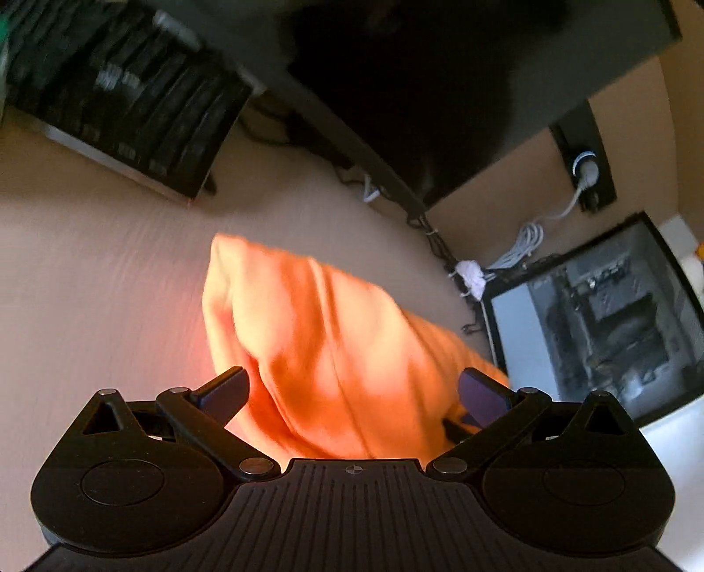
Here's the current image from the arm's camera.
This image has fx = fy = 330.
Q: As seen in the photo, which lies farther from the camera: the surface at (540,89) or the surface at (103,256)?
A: the surface at (540,89)
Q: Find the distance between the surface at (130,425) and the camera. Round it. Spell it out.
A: six centimetres
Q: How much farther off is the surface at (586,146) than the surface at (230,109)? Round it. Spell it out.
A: eighteen centimetres
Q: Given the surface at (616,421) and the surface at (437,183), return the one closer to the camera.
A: the surface at (616,421)
